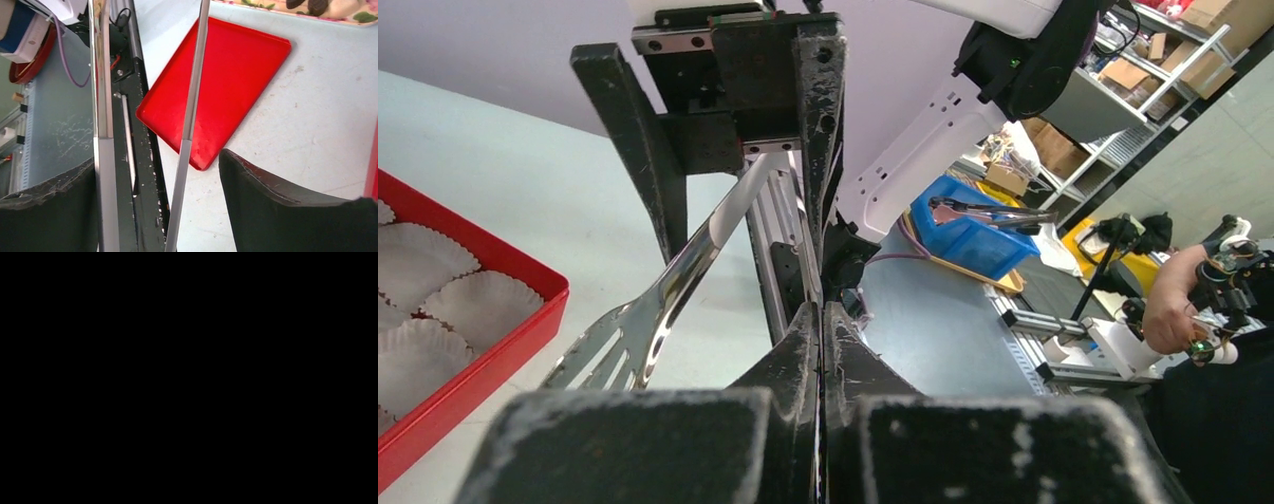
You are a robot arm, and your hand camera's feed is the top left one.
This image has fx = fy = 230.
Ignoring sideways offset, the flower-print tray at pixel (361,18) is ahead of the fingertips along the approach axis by 223 millimetres.
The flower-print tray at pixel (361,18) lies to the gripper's right.
